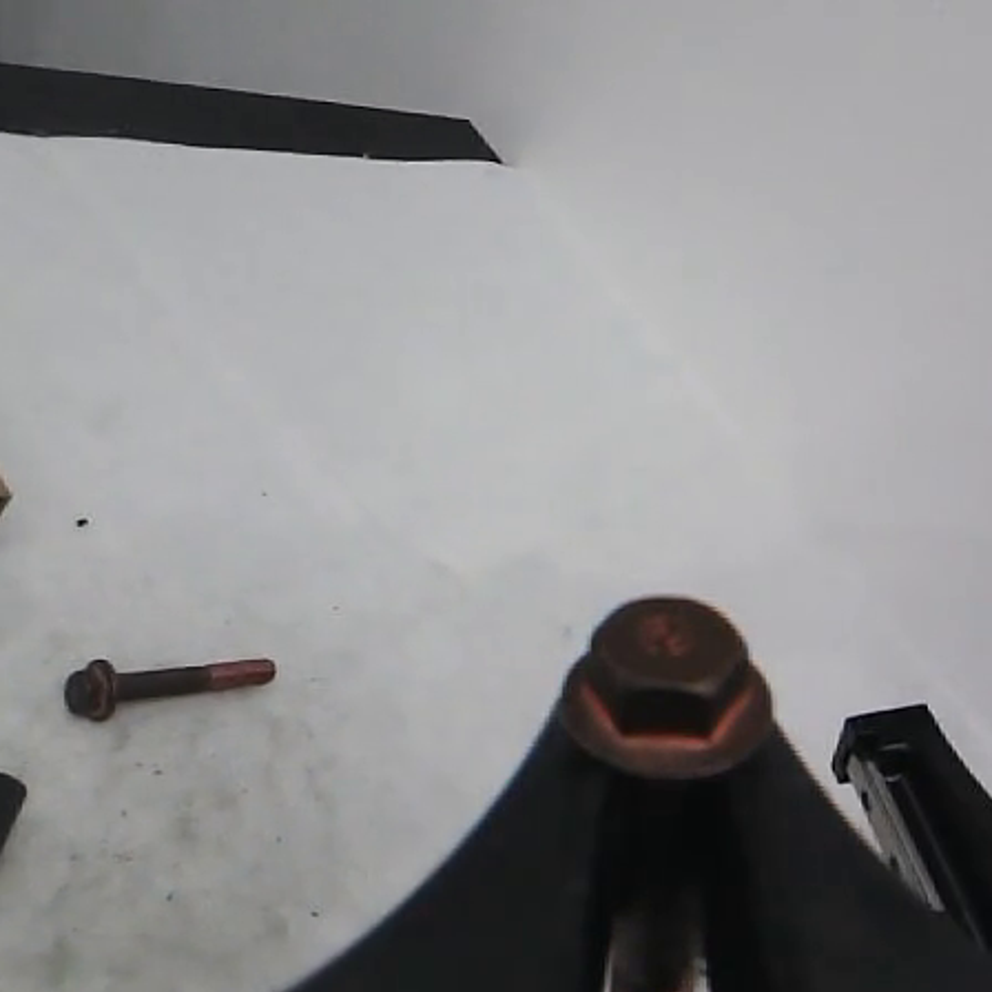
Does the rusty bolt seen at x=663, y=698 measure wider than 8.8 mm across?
Yes
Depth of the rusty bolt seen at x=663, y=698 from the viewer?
95 mm
